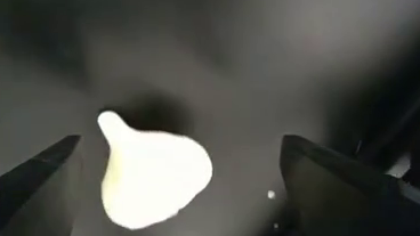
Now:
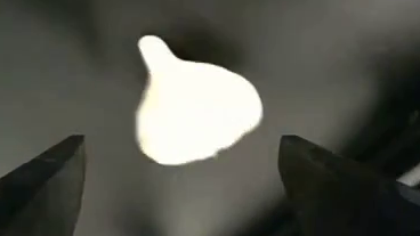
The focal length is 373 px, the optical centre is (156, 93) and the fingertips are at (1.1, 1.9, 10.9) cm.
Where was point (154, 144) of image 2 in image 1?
[119, 211]
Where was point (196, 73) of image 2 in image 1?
[151, 143]
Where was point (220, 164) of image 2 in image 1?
[188, 217]
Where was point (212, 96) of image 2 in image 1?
[165, 162]
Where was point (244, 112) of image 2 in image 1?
[195, 173]
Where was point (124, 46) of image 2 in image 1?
[88, 118]
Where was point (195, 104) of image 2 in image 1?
[151, 171]
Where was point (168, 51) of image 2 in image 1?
[124, 125]
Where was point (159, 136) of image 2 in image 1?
[124, 203]
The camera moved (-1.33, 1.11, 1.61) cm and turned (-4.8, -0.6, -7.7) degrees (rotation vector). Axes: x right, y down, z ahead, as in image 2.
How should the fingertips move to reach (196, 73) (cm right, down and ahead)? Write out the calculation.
Same point in image 1: (151, 143)
Lens distortion: small
Corrected for the turn = (151, 143) rotated by (4.8, 0.6, 7.7) degrees = (150, 111)
Disparity in x = 150 − 196 = -46 px
Pixels from centre = 150 − 156 = -6 px
Depth = (focal length × move right − pixels from centre × move ahead) / disparity = (373 × (-1.33) − (-6) × 1.61) / (-46) = (-496.09 − (-9.66)) / (-46) = -486.43 / (-46) = 10.6 cm
Right of the camera = (x − centre x) × depth / focal length = (196 − 156) × 10.6 / 373 = 1.1 cm
Down from the camera = (y − centre y) × depth / focal length = (73 − 93) × 10.6 / 373 = -0.6 cm
Offset = (right, down, depth) − fingertips = (1.1, -0.6, 10.6) − (1.1, 1.9, 10.9) = (0.0, -2.5, -0.3) cm
If I closed now, would that point be between the fingertips? no
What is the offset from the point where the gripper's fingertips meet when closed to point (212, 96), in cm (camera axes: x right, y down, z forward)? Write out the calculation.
Same point in image 1: (165, 162)
Lens distortion: small
Corrected for the turn = (165, 162) rotated by (4.8, 0.6, 7.7) degrees = (162, 131)
Disparity in x = 162 − 212 = -50 px
Pixels from centre = 162 − 156 = 6 px
Depth = (focal length × move right − pixels from centre × move ahead) / disparity = (373 × (-1.33) − 6 × 1.61) / (-50) = (-496.09 − 9.66) / (-50) = -505.75 / (-50) = 10.1 cm
Right of the camera = (x − centre x) × depth / focal length = (212 − 156) × 10.1 / 373 = 1.5 cm
Down from the camera = (y − centre y) × depth / focal length = (96 − 93) × 10.1 / 373 = 0.1 cm
Offset = (right, down, depth) − fingertips = (1.5, 0.1, 10.1) − (1.1, 1.9, 10.9) = (0.4, -1.8, -0.8) cm
If I closed now, would that point be between the fingertips? no
